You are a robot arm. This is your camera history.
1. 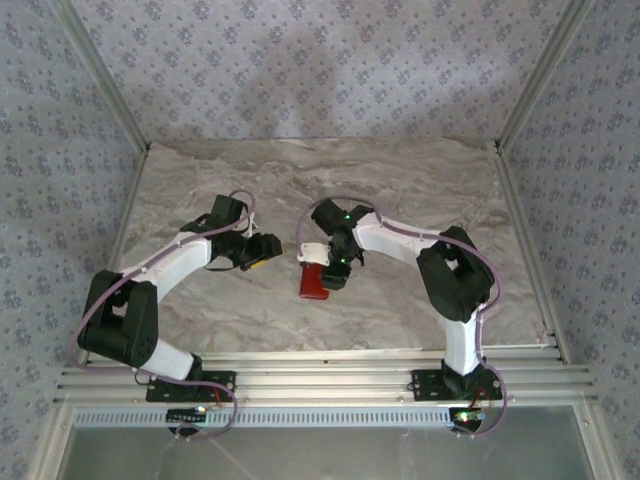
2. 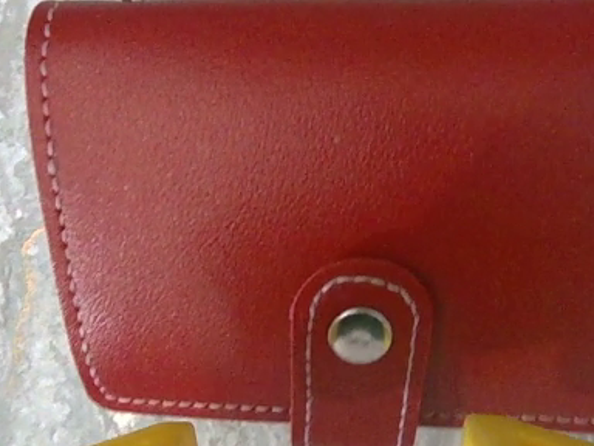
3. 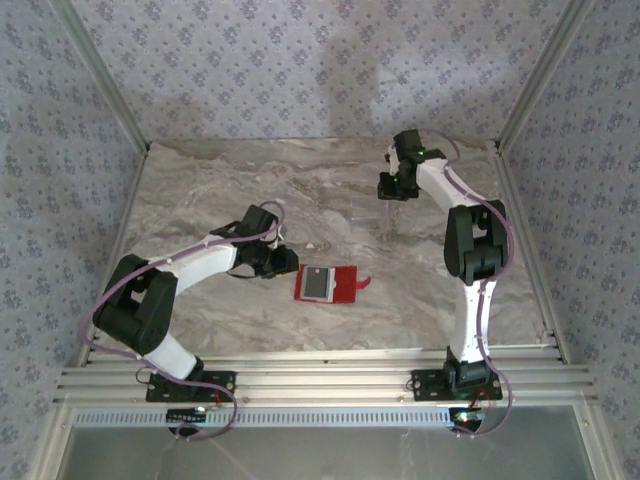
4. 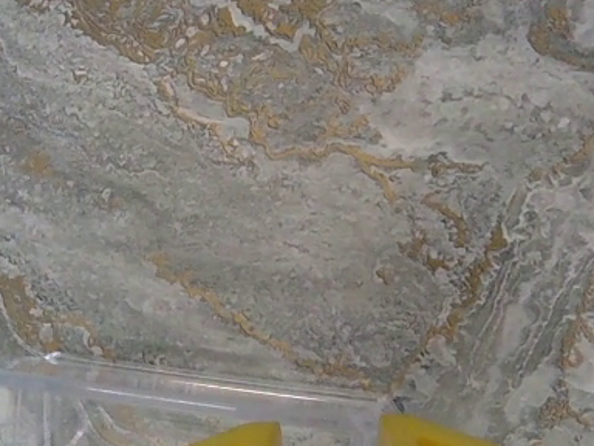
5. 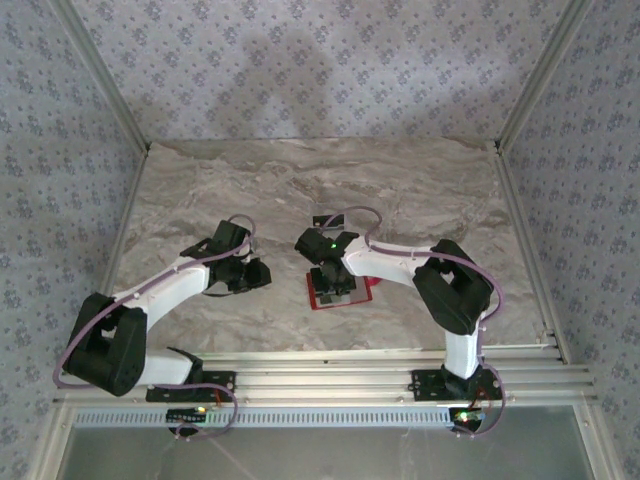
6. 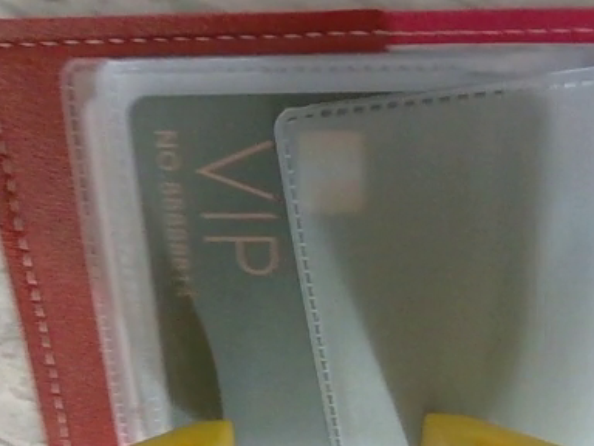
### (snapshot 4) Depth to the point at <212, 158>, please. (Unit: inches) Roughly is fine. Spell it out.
six inches

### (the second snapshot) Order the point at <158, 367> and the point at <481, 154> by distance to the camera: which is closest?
the point at <481, 154>

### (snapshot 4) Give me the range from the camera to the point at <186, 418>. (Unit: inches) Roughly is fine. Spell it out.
seven inches

